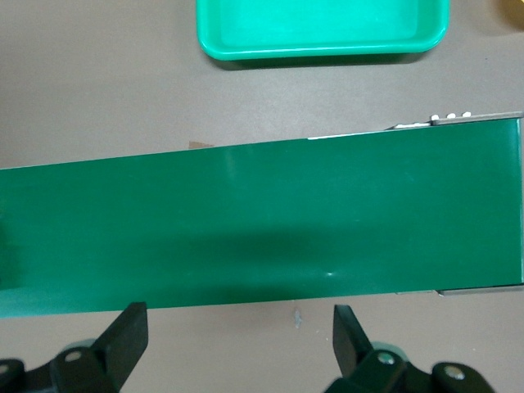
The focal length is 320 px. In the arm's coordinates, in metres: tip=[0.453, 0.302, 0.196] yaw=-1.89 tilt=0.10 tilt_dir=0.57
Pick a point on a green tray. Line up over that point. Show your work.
Green tray: at (319, 33)
Where the gripper would land: (262, 254)
Error right in the image ≈ 0.062 m
Error up in the image ≈ 0.226 m
Image right, in the arm's axes = (cos(yaw), sin(yaw)) = (cos(-1.89), sin(-1.89)) = (-0.314, -0.949)
Image up, in the arm's axes = (-sin(yaw), cos(yaw)) = (0.949, -0.314)
Move = error right * image right + error up * image up = 0.062 * (-0.314, -0.949) + 0.226 * (0.949, -0.314) = (0.195, -0.130) m
Goal = tip + move = (0.453, 0.302) + (0.195, -0.130) = (0.648, 0.172) m
Distance to move = sqrt(0.195^2 + (-0.130)^2) = 0.234 m
Lined up already (within 0.02 m)? 0.234 >= 0.02, so no
